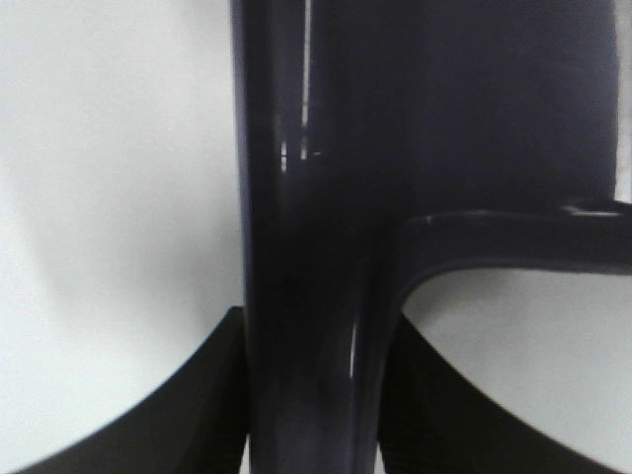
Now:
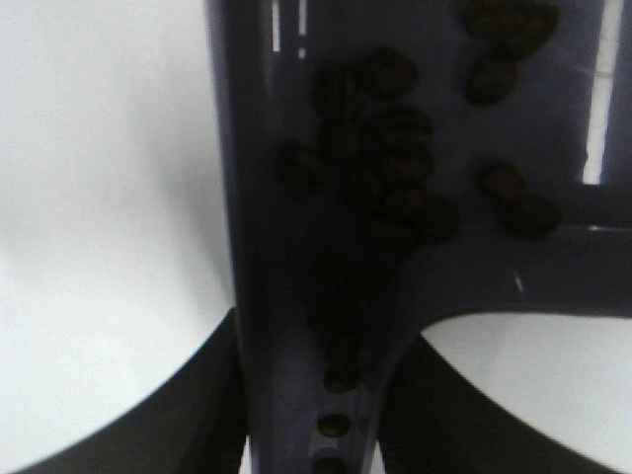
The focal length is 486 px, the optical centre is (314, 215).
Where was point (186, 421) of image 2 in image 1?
on the gripper
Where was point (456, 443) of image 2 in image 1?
on the gripper
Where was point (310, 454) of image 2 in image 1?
out of view
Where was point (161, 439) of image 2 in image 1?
on the gripper
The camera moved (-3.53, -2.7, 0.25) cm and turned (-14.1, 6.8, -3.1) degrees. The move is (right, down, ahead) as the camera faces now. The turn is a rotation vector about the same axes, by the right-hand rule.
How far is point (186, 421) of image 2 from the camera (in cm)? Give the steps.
In image 1: it moves with the camera, so can't triangulate
Estimated depth ≈ 7.1 cm
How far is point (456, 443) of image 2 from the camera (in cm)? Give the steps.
In image 1: it moves with the camera, so can't triangulate
Estimated depth ≈ 6.6 cm
